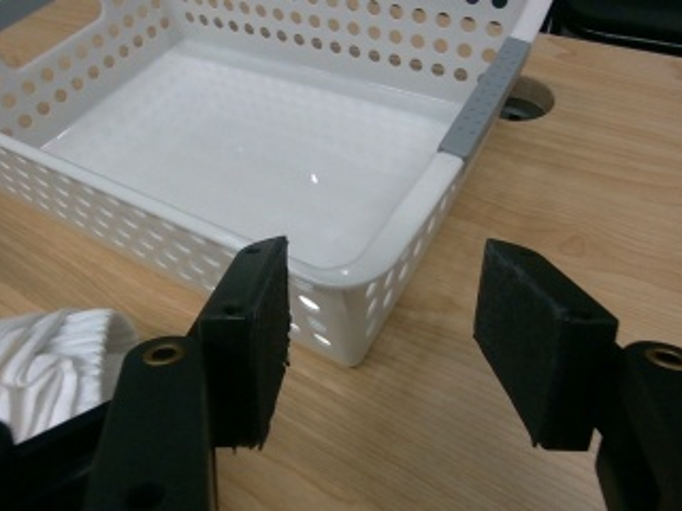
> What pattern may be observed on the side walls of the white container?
The side walls bear regular rows of small holes.
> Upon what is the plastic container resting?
A wooden tabletop
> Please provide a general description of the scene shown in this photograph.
A white plastic container with perforated sides and a grey handle section stands empty on a light wooden surface. Two black gripper fingers extend into the view from the lower part of the image. A bunched white fabric item is partly visible at the lower left.
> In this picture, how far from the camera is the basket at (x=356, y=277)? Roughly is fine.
5 inches
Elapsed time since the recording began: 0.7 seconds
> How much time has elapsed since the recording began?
The elapsed time is 0.7 seconds.
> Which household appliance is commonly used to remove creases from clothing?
An iron
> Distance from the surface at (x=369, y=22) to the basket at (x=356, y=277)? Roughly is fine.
9 inches
